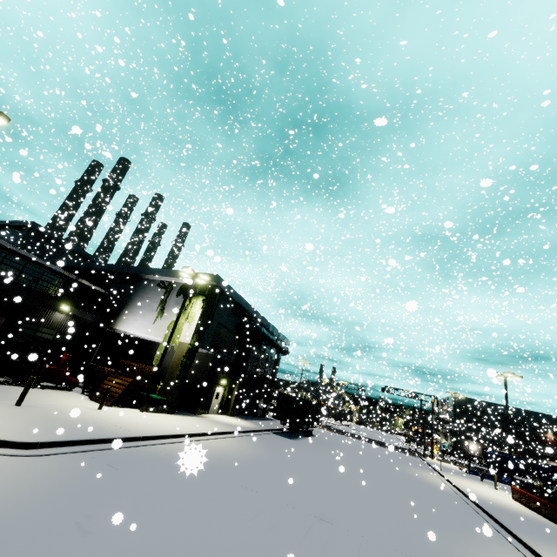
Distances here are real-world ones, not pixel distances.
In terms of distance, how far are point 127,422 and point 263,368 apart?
23.2 m

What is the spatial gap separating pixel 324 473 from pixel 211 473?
26.1 feet

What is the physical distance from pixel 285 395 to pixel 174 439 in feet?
48.2

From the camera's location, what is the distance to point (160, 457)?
428 inches

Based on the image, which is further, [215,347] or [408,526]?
[215,347]

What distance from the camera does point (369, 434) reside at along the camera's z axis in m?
70.0

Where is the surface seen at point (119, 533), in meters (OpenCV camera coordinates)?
(-3.17, 5.09, 5.55)

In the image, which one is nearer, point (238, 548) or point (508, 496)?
point (238, 548)

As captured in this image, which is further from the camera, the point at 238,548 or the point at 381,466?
the point at 381,466

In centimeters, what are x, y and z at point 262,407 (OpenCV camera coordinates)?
(-211, 1692, 3647)

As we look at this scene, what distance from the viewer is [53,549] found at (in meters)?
4.68

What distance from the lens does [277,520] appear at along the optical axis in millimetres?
8008

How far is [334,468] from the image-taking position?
57.2ft

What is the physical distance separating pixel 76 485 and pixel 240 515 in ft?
14.2

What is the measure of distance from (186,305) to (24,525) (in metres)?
18.5

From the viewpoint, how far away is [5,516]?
17.0ft

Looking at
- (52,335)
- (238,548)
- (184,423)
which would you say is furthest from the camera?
(52,335)

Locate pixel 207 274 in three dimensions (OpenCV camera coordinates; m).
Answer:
(-5.32, -0.29, 20.88)

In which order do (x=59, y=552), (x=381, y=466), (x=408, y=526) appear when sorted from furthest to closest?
(x=381, y=466) → (x=408, y=526) → (x=59, y=552)

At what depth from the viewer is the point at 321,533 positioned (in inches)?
312

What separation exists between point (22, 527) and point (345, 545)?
7.52 m

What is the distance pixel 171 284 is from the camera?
2472 cm

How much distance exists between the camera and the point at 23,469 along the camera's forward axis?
7.10 metres
